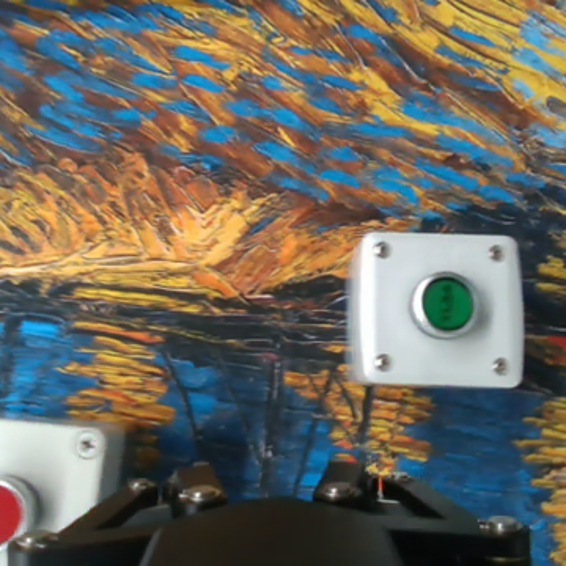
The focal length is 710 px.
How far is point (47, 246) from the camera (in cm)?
39.7
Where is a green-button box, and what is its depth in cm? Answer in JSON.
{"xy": [433, 308], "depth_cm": 31.4}
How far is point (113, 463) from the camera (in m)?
0.320
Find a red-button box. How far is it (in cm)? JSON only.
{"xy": [13, 494], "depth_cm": 28.4}
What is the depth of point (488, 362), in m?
0.321
